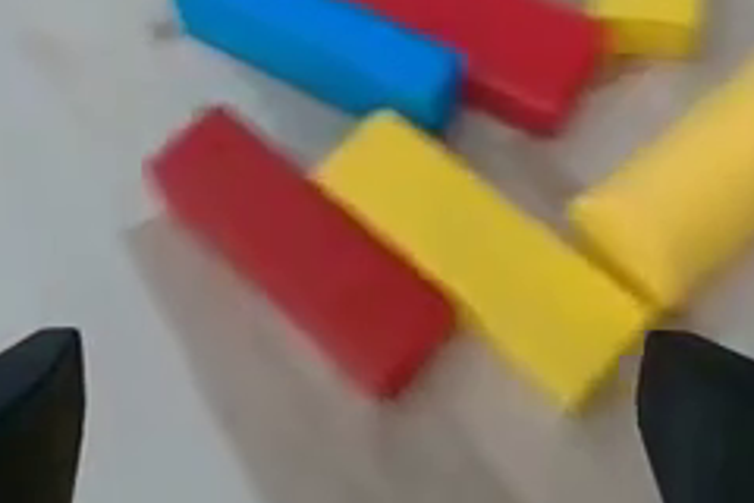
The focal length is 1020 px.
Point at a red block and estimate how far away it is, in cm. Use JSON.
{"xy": [300, 243], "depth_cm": 22.3}
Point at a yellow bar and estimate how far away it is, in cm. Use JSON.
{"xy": [482, 256], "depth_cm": 21.7}
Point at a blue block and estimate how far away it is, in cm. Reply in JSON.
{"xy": [315, 26], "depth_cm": 24.0}
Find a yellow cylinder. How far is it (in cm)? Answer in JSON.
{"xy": [714, 177], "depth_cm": 20.7}
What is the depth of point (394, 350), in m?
0.210
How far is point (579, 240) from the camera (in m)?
0.223
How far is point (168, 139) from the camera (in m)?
0.255
